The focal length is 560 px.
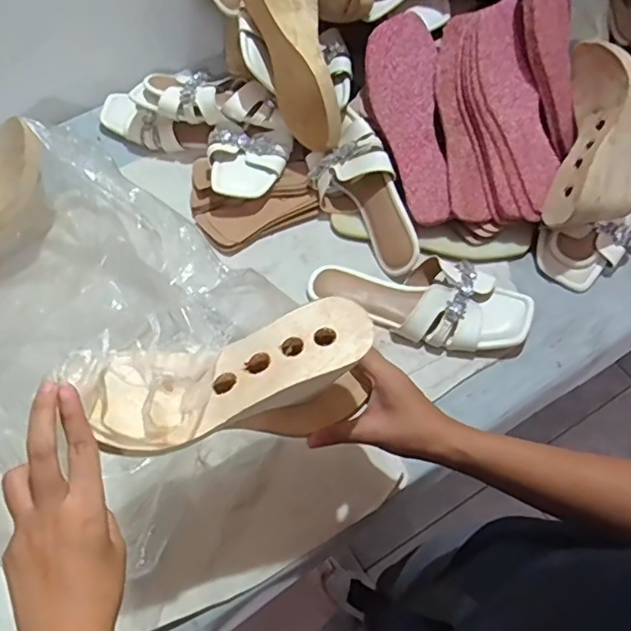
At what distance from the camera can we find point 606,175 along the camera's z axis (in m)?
0.61

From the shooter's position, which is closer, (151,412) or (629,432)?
(151,412)

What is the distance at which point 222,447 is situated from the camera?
0.57m

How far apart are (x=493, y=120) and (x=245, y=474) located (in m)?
0.48

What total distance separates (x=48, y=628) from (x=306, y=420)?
23.3cm

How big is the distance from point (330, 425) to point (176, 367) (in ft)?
0.42

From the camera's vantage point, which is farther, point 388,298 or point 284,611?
point 284,611

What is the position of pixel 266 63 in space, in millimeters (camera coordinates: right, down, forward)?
(-60, -302, 677)

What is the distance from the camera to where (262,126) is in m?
0.73

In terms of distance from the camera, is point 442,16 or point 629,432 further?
point 629,432

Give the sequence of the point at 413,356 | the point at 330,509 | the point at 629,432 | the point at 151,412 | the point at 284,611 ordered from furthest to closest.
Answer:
the point at 629,432 > the point at 284,611 > the point at 413,356 > the point at 330,509 > the point at 151,412

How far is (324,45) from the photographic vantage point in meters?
0.69

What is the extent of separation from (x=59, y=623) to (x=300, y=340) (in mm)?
226

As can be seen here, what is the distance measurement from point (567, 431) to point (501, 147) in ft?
2.99

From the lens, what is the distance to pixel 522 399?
609 mm

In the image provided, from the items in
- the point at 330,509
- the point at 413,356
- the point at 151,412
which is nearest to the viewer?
the point at 151,412

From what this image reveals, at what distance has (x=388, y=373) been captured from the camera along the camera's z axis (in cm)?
45.8

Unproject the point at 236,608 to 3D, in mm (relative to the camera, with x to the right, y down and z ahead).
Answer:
(-72, 269, 515)

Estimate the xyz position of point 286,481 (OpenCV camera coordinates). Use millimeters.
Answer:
(-29, 164, 555)

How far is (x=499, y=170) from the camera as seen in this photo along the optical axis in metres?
0.66

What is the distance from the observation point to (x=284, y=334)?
0.42 meters

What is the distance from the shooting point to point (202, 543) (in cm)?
52.7

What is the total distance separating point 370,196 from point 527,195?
180 millimetres
